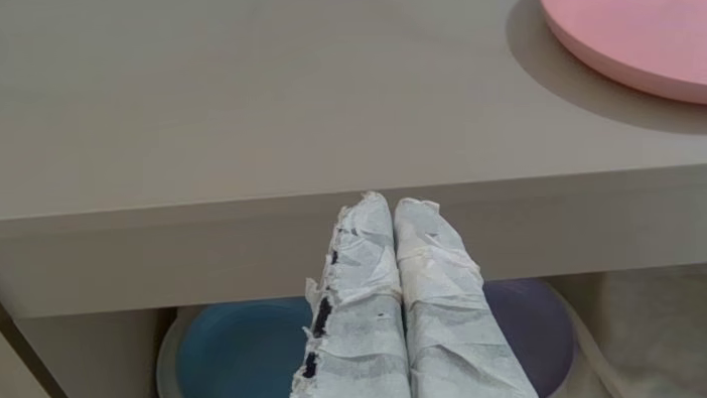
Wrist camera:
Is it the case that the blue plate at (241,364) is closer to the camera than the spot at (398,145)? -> No.
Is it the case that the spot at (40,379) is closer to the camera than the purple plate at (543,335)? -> Yes.
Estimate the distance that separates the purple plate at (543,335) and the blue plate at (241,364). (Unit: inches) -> 14.1 inches.
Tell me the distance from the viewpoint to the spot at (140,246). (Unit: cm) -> 35.3 centimetres.
